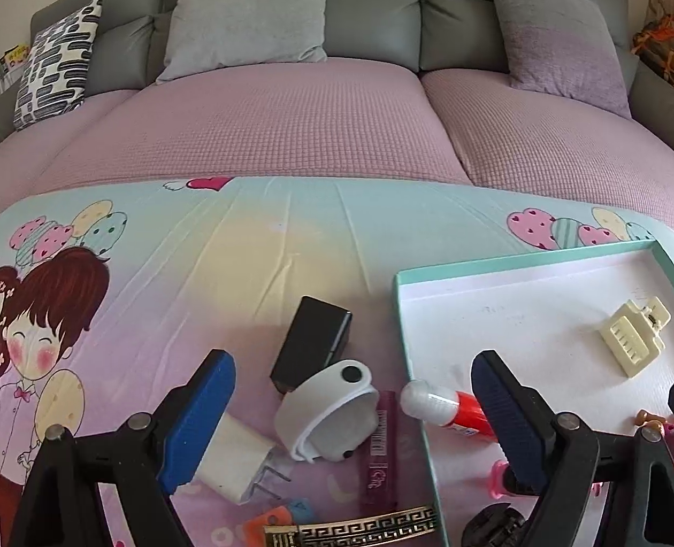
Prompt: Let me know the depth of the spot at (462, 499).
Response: 13.8 centimeters.

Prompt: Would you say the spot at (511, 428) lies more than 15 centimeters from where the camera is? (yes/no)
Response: No.

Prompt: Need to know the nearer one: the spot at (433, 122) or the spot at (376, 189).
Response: The spot at (376, 189).

